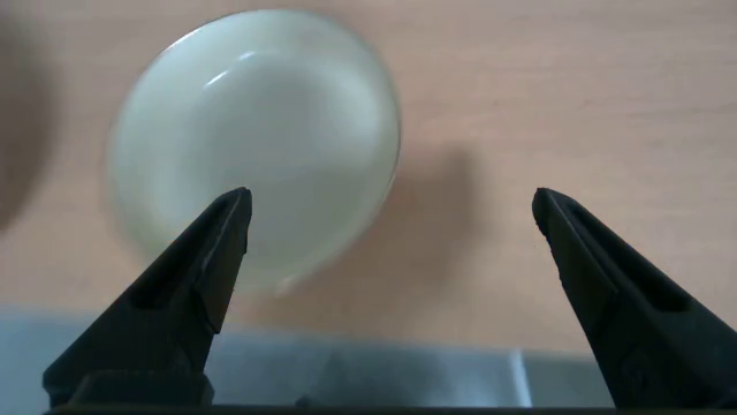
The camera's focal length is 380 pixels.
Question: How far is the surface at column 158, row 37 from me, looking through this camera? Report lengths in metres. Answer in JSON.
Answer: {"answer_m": 0.271}

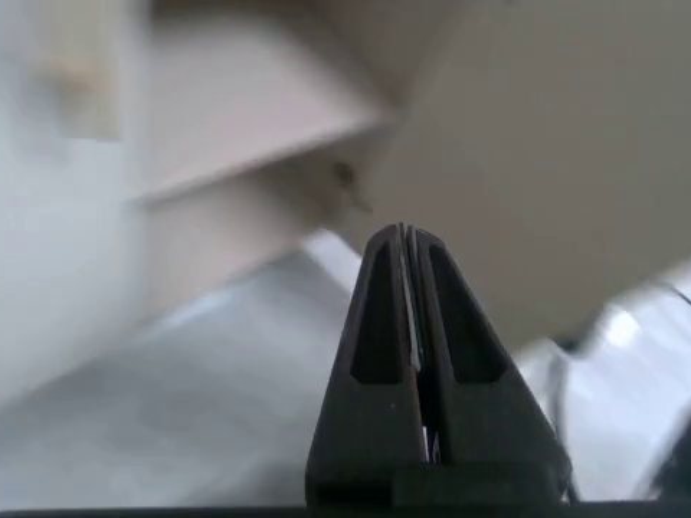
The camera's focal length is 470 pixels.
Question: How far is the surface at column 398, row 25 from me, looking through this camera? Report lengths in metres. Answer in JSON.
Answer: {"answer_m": 0.593}

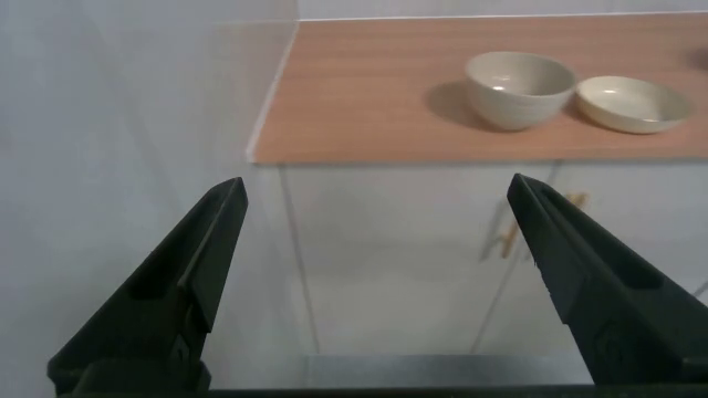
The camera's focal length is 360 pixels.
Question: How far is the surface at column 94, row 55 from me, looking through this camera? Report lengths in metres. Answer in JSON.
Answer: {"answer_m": 0.202}

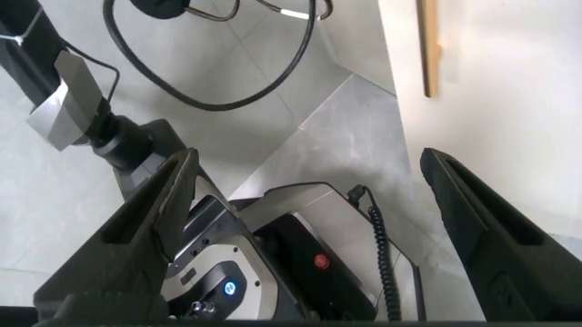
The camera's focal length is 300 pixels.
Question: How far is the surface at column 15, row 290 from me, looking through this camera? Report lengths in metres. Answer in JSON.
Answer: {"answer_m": 0.793}

